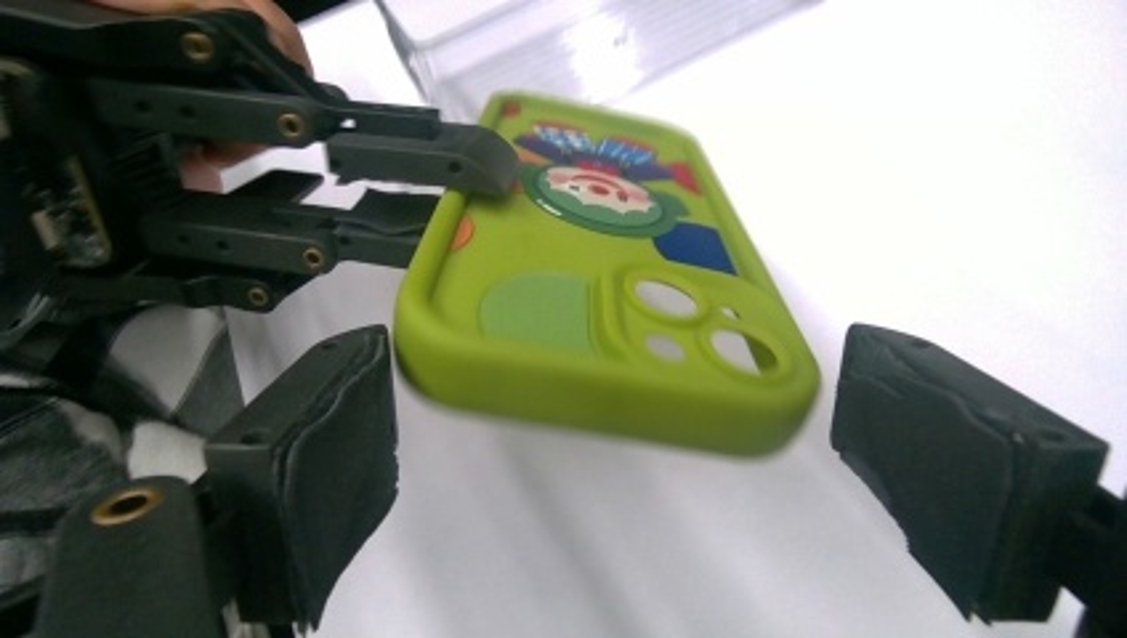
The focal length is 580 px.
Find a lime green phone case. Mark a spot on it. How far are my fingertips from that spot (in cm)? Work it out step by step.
Where the fingertips would meet: at (608, 352), depth ≈ 11.2 cm
Lime green phone case: at (594, 315), depth ≈ 9.8 cm
Ahead = object depth − fingertip depth = 9.8 − 11.2 = -1.4 cm
Right of the fingertips ≈ -0.3 cm
Down from the fingertips ≈ -0.7 cm
Distance = √(ahead² + right² + down²) = √((-1.4)² + (-0.3)² + (-0.7)²) = 1.6 cm
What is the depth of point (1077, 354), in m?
0.201
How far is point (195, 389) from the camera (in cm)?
32.7
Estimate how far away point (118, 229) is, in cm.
13.9
